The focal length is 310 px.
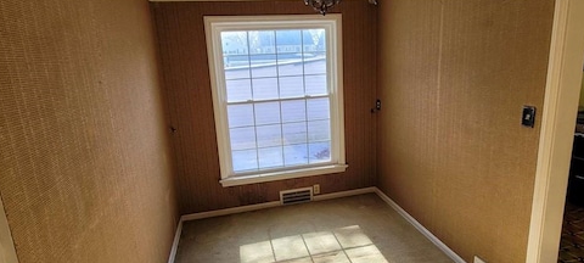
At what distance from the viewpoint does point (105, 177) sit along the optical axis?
139 cm

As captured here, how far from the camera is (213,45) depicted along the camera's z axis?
293 cm

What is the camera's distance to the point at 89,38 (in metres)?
1.33

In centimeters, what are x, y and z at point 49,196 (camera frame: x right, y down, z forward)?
(-73, 20, 95)

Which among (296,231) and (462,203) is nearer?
(462,203)

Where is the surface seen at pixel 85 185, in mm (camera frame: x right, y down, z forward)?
(-784, 205, 1194)

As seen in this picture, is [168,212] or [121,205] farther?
[168,212]

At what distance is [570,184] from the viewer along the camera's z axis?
3.17 m

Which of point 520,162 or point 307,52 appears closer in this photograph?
point 520,162

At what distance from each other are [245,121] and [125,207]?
171 cm

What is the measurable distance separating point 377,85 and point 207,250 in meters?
2.33

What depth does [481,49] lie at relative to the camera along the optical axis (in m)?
1.95

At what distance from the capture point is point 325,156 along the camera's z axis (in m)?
3.50

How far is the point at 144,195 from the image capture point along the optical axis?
194 cm

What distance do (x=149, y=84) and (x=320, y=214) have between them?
2006mm

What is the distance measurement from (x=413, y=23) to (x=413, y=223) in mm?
1800

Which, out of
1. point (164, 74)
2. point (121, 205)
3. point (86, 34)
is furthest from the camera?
point (164, 74)

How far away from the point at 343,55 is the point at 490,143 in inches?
65.9

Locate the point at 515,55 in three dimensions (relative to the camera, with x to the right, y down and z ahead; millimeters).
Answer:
(1249, -427, 1722)

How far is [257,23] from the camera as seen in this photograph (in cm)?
296

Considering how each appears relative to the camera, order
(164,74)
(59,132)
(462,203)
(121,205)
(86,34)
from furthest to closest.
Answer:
(164,74) → (462,203) → (121,205) → (86,34) → (59,132)

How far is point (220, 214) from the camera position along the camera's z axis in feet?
10.8

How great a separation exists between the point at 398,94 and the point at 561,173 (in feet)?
4.99
